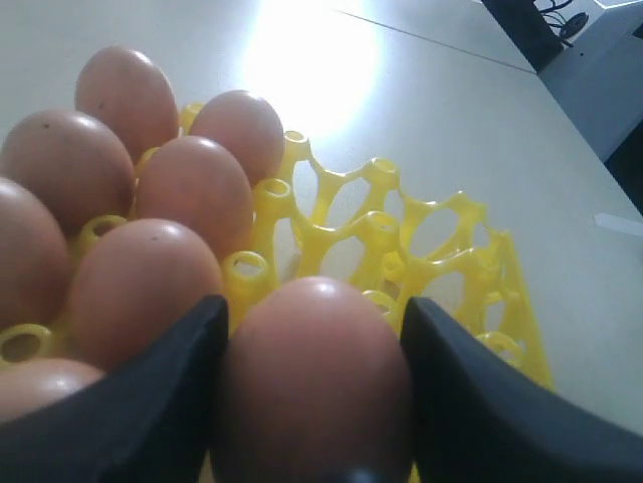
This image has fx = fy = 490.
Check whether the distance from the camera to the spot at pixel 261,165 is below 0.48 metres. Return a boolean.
True

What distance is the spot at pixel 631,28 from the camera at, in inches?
It's roughly 41.7 inches from the lens.

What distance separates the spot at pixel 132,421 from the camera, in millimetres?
61 millimetres from the camera.

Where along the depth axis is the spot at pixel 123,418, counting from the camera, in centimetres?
It's roughly 6.2 centimetres from the lens.

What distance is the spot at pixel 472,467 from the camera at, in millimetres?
77 millimetres.

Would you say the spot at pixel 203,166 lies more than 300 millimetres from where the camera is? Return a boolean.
False

